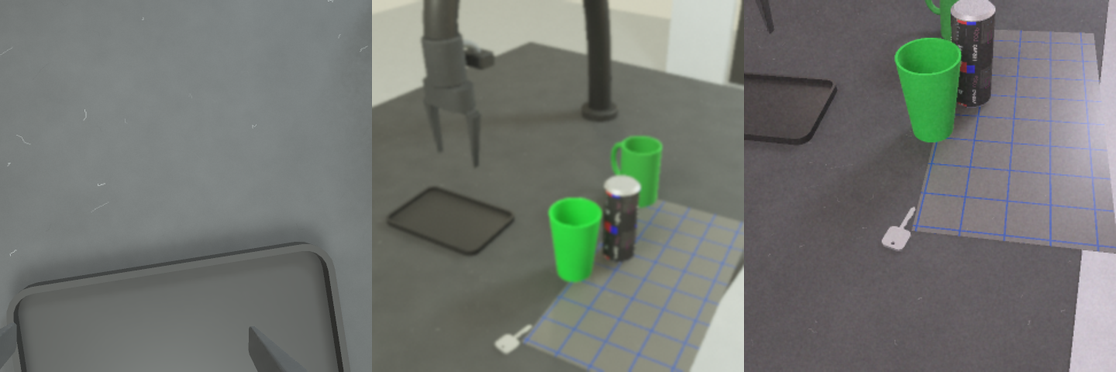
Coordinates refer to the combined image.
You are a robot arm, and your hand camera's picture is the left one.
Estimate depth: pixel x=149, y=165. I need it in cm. 25
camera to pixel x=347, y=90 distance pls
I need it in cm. 26
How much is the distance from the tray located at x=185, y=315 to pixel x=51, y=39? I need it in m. 0.19
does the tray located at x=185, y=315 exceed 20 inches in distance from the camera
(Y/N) N
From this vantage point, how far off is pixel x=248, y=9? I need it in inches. 10
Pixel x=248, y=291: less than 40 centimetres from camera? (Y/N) Y
